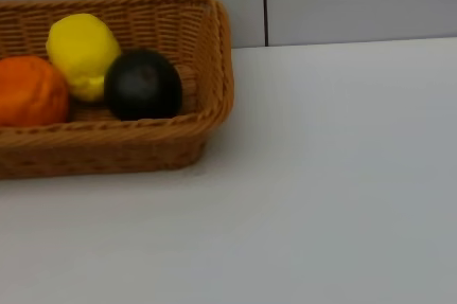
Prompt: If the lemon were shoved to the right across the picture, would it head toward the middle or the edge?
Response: The middle

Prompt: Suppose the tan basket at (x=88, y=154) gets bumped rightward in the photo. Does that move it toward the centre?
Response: Yes

